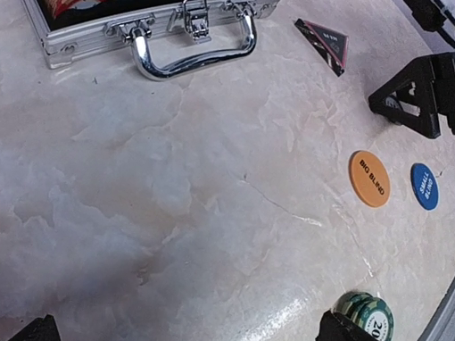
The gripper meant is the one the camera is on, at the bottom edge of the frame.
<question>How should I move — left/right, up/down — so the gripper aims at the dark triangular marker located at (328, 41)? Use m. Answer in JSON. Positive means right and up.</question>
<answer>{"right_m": 0.142, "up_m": 0.093}</answer>
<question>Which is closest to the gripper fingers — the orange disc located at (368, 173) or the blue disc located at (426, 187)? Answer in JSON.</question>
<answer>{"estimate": "orange disc"}</answer>
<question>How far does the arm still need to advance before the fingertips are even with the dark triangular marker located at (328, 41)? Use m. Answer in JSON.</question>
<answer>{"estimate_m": 0.236}</answer>
